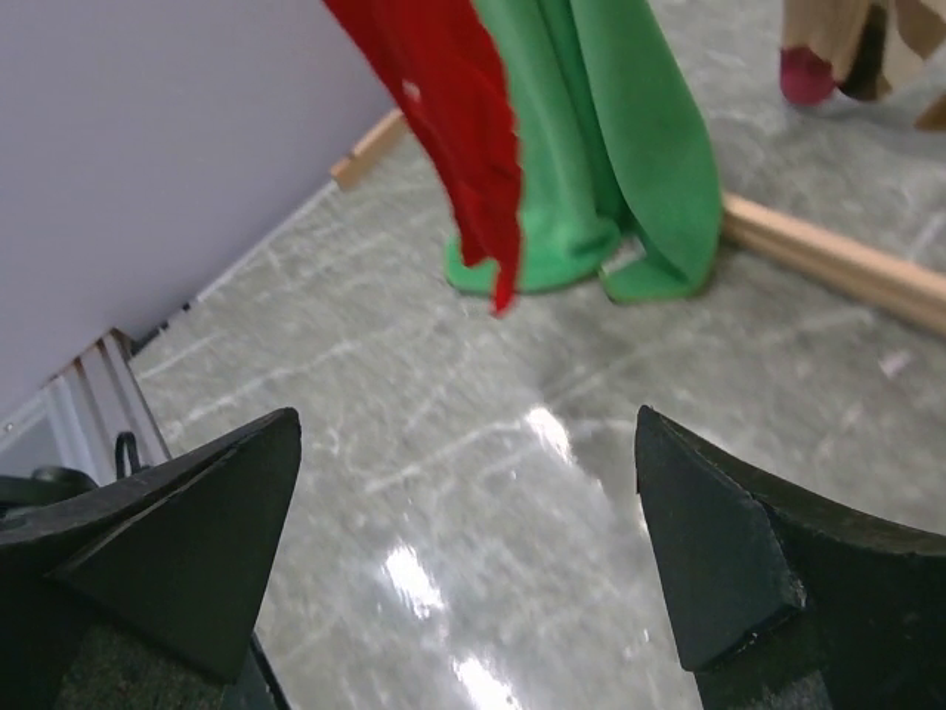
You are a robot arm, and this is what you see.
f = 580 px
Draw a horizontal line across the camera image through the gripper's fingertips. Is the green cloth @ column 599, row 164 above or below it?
Above
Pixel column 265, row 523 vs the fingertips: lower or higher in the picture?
Lower
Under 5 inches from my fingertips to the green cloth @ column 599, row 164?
No
